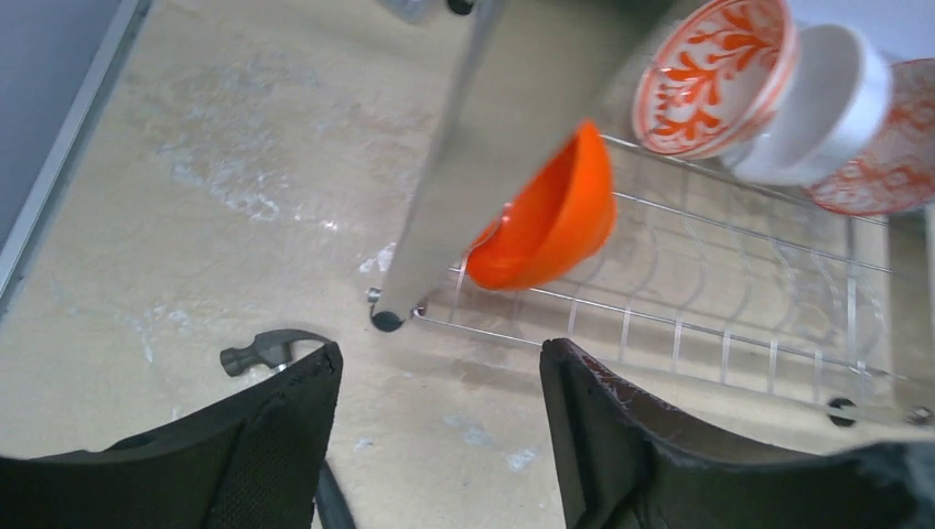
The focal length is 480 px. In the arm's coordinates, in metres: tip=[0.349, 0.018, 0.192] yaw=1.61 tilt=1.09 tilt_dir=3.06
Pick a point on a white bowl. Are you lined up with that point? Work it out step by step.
White bowl: pixel (826, 123)
Where the gripper would land, going straight down: (401, 370)
Error right in the picture ~ 0.258 m
Error up in the picture ~ 0.155 m
Picture right, in the arm's axes = (cos(yaw), sin(yaw)) = (cos(1.61), sin(1.61)) = (-0.039, 0.999)
Picture up, in the arm's axes = (-sin(yaw), cos(yaw)) = (-0.999, -0.039)
Move = error right * picture right + error up * picture up = 0.258 * (-0.039, 0.999) + 0.155 * (-0.999, -0.039) = (-0.165, 0.252) m
Target = tip + move = (0.349, 0.018) + (-0.165, 0.252) = (0.184, 0.270) m
Distance to move = sqrt((-0.165)**2 + 0.252**2) = 0.301 m
Lined up (within 0.02 m)? 0.301 >= 0.02, so no
